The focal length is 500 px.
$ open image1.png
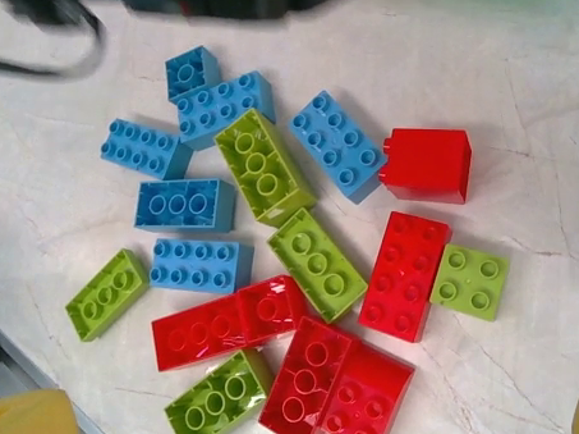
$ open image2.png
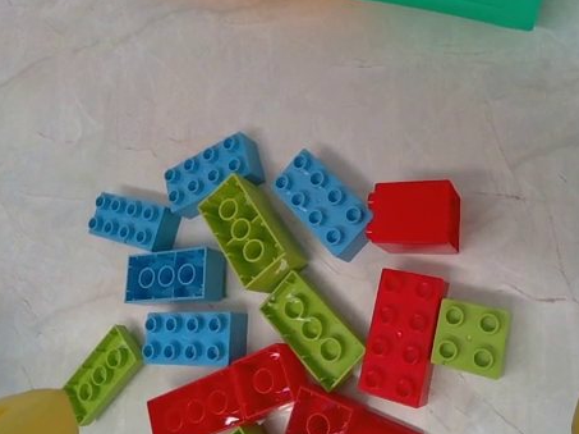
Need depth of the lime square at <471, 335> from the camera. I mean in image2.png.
23.0 cm
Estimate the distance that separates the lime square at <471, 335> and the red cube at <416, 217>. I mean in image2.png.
6.2 cm
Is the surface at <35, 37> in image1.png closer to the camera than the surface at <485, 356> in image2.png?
no
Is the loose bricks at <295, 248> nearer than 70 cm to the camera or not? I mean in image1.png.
yes
